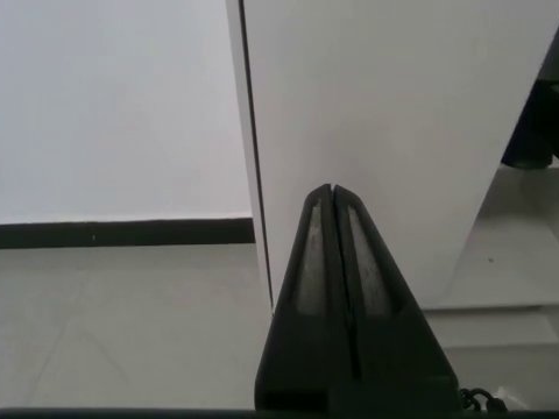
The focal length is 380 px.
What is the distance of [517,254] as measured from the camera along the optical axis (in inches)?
22.97

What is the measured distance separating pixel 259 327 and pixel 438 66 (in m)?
0.51

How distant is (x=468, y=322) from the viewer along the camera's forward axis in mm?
626

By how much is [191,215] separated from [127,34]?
335 mm

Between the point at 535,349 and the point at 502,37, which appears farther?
the point at 535,349

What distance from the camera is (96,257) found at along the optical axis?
786mm

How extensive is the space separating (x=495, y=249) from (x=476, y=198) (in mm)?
260

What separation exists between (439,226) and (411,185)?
0.245 feet

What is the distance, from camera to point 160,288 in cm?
72.9

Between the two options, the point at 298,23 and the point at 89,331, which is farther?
the point at 89,331

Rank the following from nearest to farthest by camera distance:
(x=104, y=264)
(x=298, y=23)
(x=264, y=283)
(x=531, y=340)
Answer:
(x=298, y=23) < (x=264, y=283) < (x=531, y=340) < (x=104, y=264)

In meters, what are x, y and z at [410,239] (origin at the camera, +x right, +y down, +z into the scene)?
(0.147, 0.033, 0.424)

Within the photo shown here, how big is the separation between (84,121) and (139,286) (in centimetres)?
30.8

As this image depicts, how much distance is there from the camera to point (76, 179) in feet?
2.32

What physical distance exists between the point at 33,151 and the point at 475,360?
815mm

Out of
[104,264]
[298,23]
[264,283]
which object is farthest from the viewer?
[104,264]

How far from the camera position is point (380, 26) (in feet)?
0.89

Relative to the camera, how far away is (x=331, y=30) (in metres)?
0.27

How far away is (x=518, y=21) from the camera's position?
27.1 cm

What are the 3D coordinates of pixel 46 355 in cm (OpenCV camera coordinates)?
(-38.7, 24.3, 65.2)

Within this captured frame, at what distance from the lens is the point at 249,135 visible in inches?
12.73

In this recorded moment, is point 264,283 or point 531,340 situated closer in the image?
point 264,283

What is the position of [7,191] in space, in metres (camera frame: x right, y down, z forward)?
(-0.497, -0.033, 0.726)
